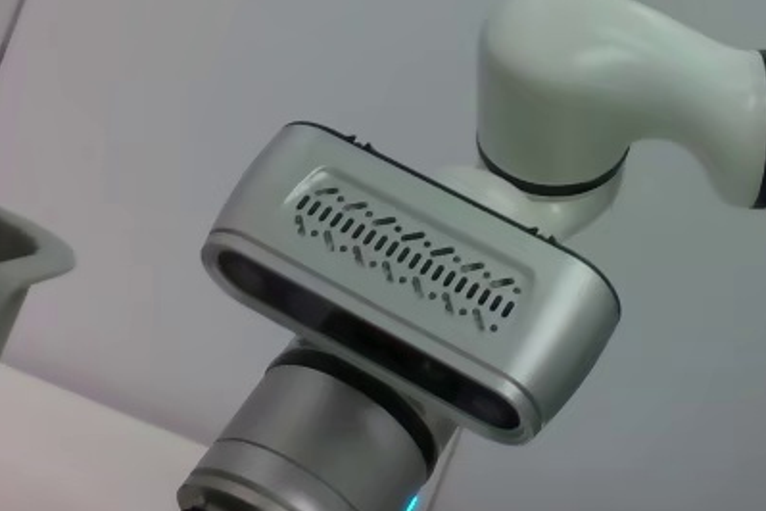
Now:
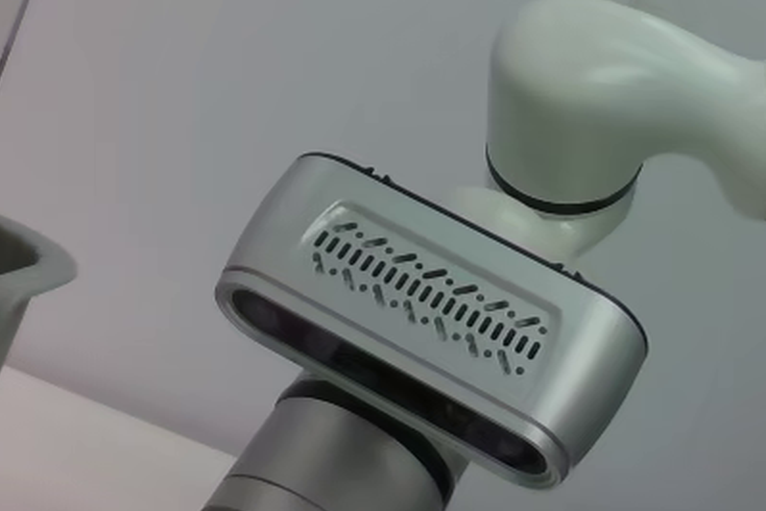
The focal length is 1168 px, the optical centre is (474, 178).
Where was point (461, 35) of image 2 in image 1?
[458, 32]
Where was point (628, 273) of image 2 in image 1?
[623, 271]
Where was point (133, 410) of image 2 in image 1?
[128, 405]
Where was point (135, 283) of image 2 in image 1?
[131, 278]
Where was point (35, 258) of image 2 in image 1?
[32, 249]
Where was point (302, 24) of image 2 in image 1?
[299, 20]
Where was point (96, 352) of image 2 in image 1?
[92, 347]
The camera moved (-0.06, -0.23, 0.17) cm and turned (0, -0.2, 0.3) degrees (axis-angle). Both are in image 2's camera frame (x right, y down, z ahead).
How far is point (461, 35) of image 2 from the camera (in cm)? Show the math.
Match in image 1: (458, 32)
Lens distortion: small
Without the rotation = (458, 32) rotated by (0, 0.2, -0.3) degrees = (461, 32)
Shift in y = 32 - 35 = -3 px, too small to triangulate
Depth by eye: about 78.4 cm
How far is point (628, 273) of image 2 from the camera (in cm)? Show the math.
Match in image 1: (623, 271)
Lens distortion: small
Without the rotation = (623, 271) rotated by (0, 0.2, -0.3) degrees = (628, 270)
Shift in y = 270 - 273 = -3 px, too small to triangulate
Depth by eye: about 77.7 cm
